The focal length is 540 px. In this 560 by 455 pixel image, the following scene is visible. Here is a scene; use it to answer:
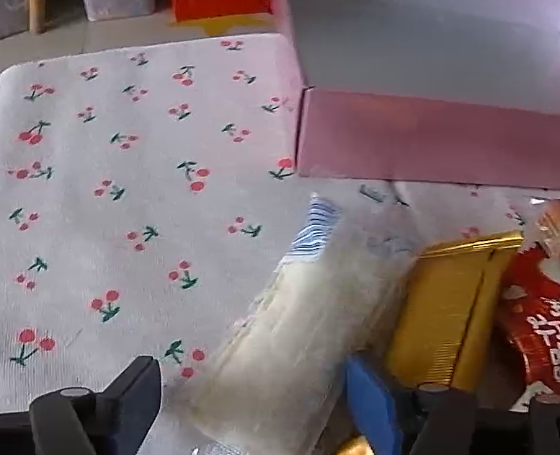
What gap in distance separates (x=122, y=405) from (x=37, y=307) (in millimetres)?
99

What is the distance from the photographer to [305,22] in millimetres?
328

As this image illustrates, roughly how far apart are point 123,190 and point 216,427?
0.116 metres

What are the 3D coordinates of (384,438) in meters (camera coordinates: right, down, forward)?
(0.021, 0.042, 0.101)

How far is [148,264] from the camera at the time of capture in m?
0.197

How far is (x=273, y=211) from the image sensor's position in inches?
8.68

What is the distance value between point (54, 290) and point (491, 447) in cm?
15.9

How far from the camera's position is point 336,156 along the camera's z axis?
0.226m

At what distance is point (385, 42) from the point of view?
325 millimetres

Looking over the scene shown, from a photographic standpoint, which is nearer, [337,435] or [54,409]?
[54,409]

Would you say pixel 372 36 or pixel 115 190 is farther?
pixel 372 36

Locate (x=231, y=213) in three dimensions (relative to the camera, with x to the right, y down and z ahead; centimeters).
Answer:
(-2.0, -0.6, 21.8)

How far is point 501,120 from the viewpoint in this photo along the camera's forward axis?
215mm

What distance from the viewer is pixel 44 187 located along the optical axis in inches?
8.71

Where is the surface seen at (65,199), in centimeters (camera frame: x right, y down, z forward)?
(-9.2, -1.2, 21.8)

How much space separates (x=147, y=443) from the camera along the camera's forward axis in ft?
0.498

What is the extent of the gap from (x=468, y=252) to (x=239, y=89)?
0.151m

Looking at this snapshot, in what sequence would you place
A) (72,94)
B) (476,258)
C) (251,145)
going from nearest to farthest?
1. (476,258)
2. (251,145)
3. (72,94)

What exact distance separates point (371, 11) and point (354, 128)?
17.6 centimetres

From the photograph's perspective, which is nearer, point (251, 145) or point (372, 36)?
point (251, 145)

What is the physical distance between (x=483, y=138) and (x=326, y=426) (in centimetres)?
14.2

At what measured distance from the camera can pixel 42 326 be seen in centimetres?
17.6

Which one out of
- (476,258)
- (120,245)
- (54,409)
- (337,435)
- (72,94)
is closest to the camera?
(54,409)
